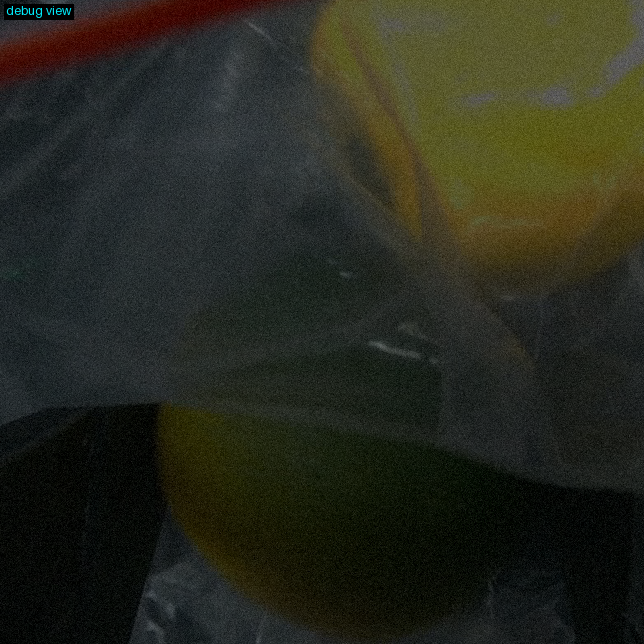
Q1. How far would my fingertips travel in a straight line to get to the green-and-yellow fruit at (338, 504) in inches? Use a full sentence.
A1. Right now, the green-and-yellow fruit at (338, 504) is 1.9 inches from the gripper tips.

